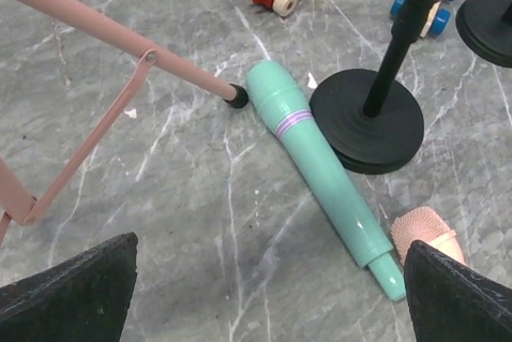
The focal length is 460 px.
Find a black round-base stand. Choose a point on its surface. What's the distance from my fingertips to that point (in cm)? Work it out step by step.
Where the fingertips would meet: at (269, 248), depth ≈ 14.9 cm
Black round-base stand: at (375, 143), depth ≈ 42.7 cm
Ahead = object depth - fingertip depth = 42.7 - 14.9 = 27.8 cm
Right of the fingertips ≈ 8.7 cm
Down from the fingertips ≈ -6.4 cm
Straight-line distance = √(ahead² + right² + down²) = √(27.8² + 8.7² + (-6.4)²) = 29.8 cm
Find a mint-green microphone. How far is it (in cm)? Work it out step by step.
Pixel: (274, 93)
Edge pixels: (257, 65), (401, 297)
Size in the image = √((401 - 257)² + (297 - 65)²) = 273 px
Physical size ≈ 23.4 cm
Distance from the camera = focal length · physical size / size in the image = 460 · 23.4 / 273 = 39.4 cm
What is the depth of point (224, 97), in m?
0.408
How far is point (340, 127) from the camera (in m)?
0.429
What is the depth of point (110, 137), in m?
0.407
